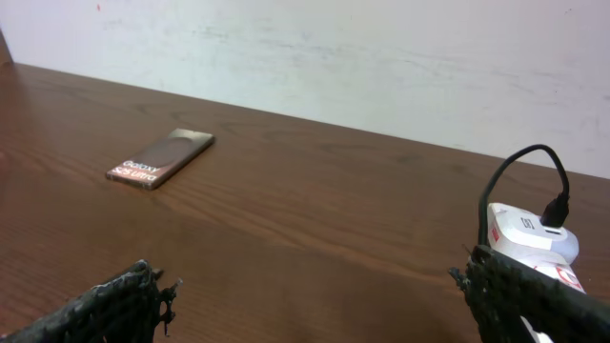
### How far is the black plug at (556,211) beyond where the jaws currently end, along the gripper axis, in mm?
179 mm

### sideways offset the black plug at (556,211) vs gripper
Use mm.
right 241 mm

